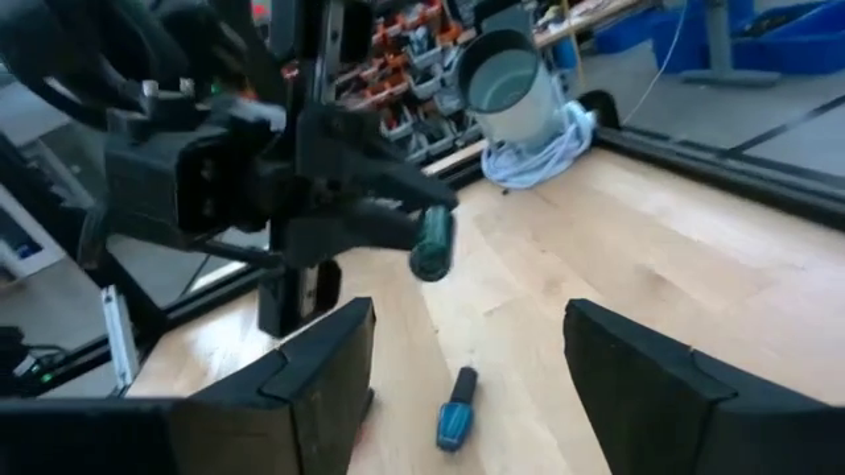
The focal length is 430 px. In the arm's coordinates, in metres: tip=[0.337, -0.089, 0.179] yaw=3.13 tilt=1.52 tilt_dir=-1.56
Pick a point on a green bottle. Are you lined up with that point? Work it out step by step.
Green bottle: pixel (429, 243)
Spot straight below the gripper: below the picture
Error right in the picture ~ -0.012 m
Error up in the picture ~ 0.059 m
Picture right, in the arm's axes = (cos(yaw), sin(yaw)) = (cos(3.13), sin(3.13)) = (-1.000, 0.012)
Picture up, in the arm's axes = (-sin(yaw), cos(yaw)) = (-0.012, -1.000)
Move = error right * picture right + error up * picture up = -0.012 * (-1.000, 0.012) + 0.059 * (-0.012, -1.000) = (0.011, -0.059) m
New position = tip + move = (0.337, -0.089) + (0.011, -0.059) = (0.348, -0.148) m
Distance to move = sqrt(0.011**2 + (-0.059)**2) = 0.060 m
Lined up (within 0.02 m)? 0.060 >= 0.02, so no
